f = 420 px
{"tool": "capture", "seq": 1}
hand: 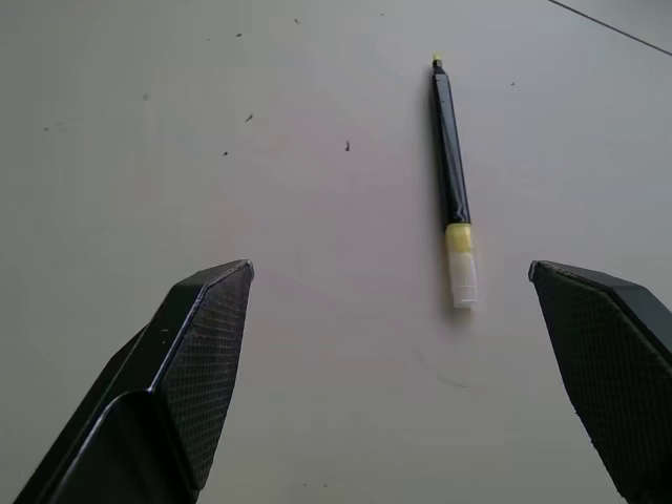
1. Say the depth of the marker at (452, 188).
19.2 cm
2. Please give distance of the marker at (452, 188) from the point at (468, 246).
3.0 cm
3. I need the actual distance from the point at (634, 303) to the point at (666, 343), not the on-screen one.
1.0 cm
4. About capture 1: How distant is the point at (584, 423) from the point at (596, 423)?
0.6 cm
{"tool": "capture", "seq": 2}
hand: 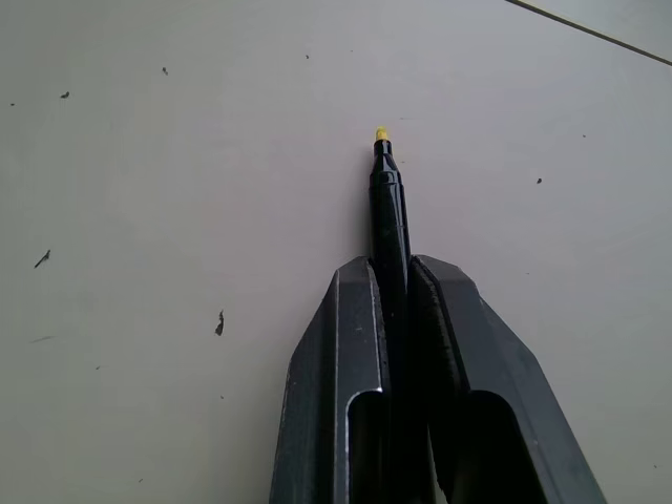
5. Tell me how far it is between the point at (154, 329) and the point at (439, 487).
7.0 cm
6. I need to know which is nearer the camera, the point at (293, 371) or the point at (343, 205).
The point at (293, 371)
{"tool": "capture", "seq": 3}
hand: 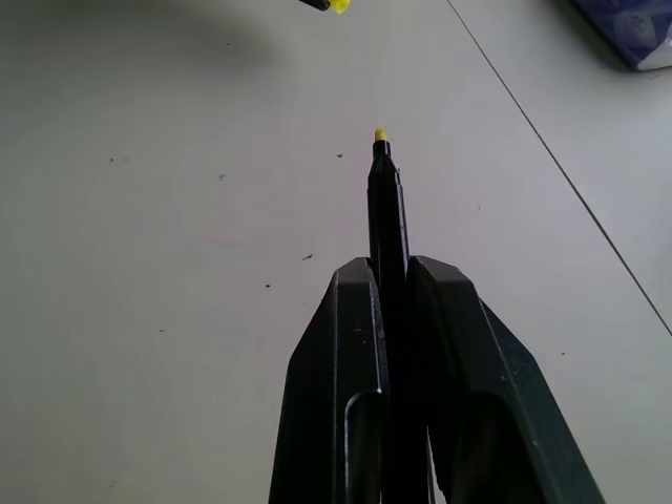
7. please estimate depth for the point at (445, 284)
7.5 cm
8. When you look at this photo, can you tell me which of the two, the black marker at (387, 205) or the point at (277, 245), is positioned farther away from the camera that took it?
The point at (277, 245)
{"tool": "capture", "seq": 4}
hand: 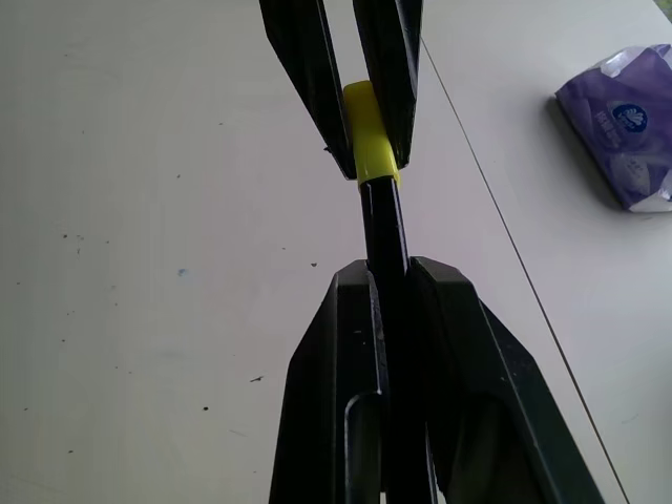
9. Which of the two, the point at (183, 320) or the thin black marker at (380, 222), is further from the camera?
The point at (183, 320)
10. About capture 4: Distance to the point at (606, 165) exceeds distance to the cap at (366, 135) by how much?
23.1 cm
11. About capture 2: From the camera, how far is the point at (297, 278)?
10.6 cm
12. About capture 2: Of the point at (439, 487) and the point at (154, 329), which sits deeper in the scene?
The point at (154, 329)
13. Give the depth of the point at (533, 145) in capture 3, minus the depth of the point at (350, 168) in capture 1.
7.5 cm
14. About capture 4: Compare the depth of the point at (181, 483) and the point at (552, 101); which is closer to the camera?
The point at (181, 483)
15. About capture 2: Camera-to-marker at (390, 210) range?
10.0 cm
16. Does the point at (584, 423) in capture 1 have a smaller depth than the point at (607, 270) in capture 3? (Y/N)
Y
